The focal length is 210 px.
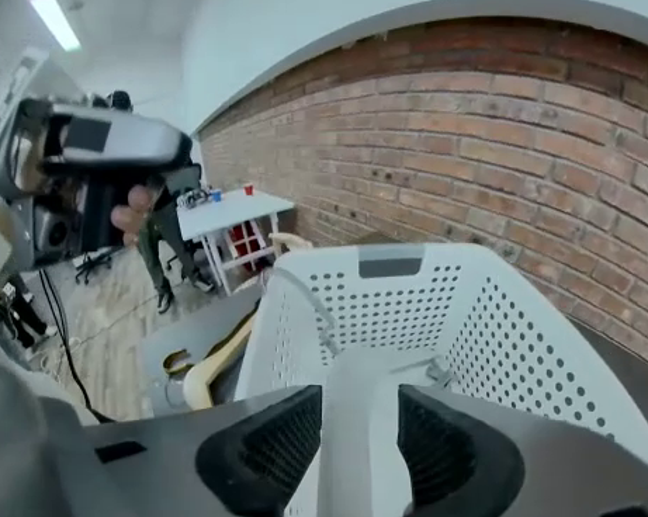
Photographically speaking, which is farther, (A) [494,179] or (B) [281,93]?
(B) [281,93]

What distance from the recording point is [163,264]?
226.1cm

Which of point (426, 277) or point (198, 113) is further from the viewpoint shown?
point (198, 113)

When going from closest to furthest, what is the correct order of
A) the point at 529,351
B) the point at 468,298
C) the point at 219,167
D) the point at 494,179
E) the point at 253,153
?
1. the point at 529,351
2. the point at 468,298
3. the point at 494,179
4. the point at 253,153
5. the point at 219,167

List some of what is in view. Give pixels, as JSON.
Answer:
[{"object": "white hanger", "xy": [347, 488]}]

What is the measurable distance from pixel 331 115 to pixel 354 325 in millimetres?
865

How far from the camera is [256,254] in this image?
1230mm

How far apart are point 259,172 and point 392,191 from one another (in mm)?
1178

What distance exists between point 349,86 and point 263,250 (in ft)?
3.035

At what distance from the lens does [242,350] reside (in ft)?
1.229

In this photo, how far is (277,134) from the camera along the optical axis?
1184 millimetres

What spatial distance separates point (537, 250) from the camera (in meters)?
0.377

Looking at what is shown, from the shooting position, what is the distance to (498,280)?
0.196 metres

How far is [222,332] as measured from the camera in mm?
425

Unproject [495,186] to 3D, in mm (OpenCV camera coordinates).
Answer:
(427, -199, 428)

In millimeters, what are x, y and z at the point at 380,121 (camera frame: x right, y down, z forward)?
(174, -467, 644)

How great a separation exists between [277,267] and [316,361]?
0.523 feet

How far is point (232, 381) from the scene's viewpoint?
1.057 ft
